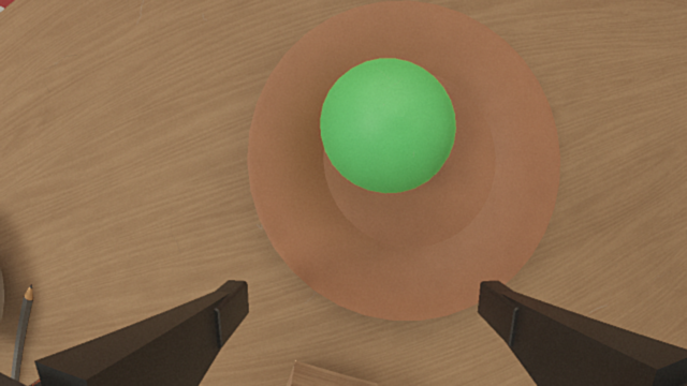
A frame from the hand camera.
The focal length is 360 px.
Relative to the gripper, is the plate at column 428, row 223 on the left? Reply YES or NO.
NO
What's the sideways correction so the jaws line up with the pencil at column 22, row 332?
10 inches left
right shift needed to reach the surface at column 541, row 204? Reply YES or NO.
YES
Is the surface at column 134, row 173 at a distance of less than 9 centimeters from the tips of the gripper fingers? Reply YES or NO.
NO
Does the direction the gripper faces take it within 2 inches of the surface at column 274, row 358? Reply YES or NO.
NO
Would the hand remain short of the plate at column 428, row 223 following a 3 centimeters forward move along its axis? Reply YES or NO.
YES
